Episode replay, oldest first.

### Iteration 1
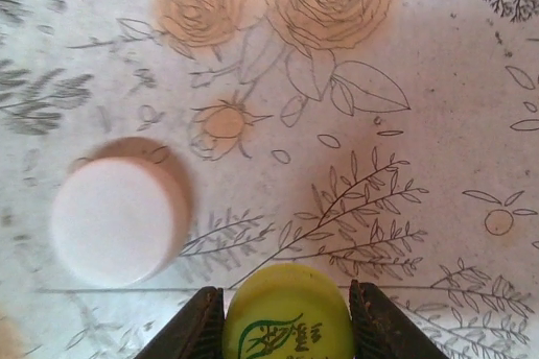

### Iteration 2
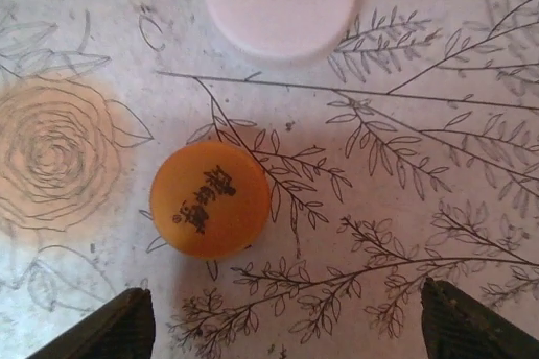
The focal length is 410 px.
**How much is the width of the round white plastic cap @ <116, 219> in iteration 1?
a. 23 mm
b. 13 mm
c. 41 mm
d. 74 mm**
c

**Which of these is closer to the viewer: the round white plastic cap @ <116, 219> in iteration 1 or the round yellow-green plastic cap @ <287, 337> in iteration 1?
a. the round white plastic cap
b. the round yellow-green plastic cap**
b

